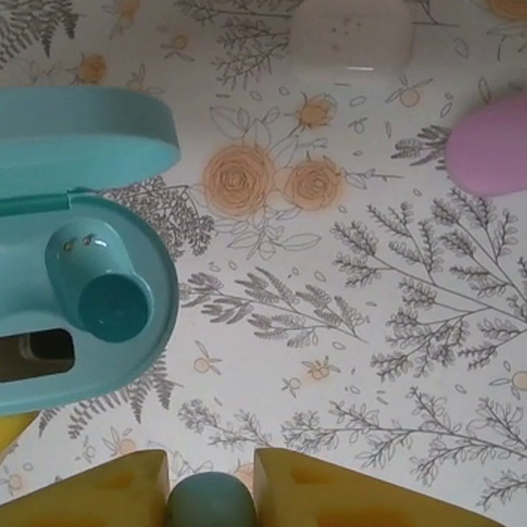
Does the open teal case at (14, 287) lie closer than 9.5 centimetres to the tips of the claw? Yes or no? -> yes
